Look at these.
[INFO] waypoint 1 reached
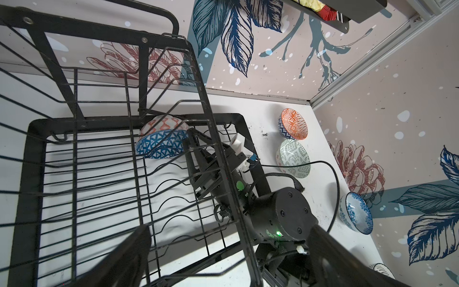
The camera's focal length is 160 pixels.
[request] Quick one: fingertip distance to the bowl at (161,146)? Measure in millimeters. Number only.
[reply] 249
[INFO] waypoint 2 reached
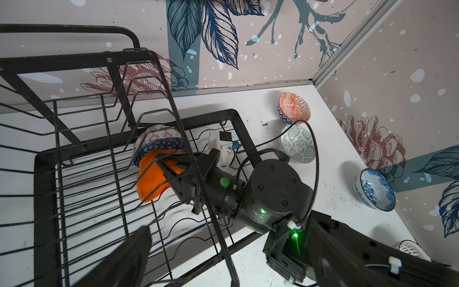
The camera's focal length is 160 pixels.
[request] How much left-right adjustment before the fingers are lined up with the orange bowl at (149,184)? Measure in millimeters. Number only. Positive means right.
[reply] -134
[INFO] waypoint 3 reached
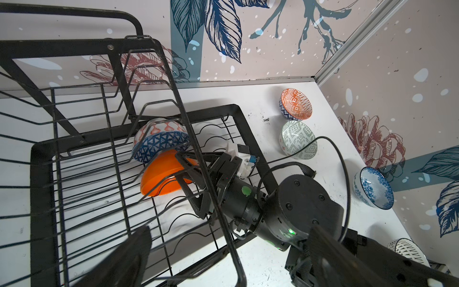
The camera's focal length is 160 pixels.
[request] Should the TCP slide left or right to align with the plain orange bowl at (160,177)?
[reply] left
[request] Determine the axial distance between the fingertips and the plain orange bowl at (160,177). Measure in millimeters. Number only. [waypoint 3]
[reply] 156
